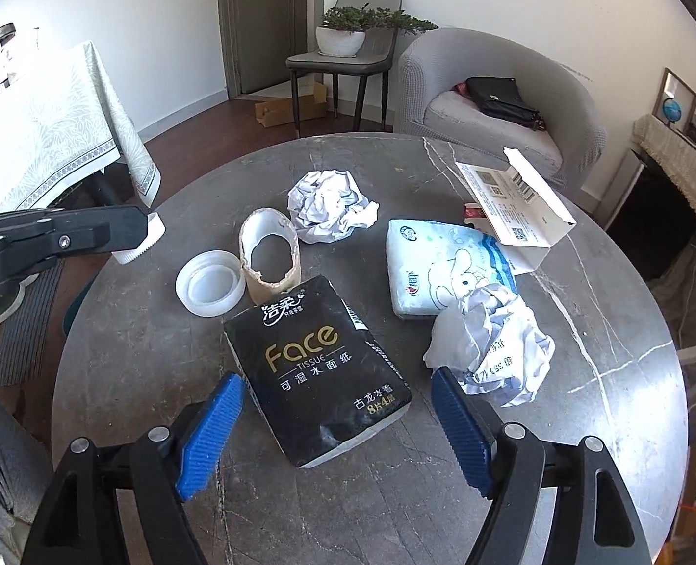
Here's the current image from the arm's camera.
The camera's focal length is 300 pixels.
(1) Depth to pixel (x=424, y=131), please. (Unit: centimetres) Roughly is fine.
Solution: 88 cm
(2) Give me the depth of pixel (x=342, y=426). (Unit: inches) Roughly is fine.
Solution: 4 in
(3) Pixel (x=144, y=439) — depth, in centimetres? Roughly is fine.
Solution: 6 cm
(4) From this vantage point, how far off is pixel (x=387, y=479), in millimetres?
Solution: 106 mm
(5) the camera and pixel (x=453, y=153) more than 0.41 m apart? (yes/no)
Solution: No
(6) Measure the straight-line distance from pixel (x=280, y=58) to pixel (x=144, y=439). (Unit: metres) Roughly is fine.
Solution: 2.80 m
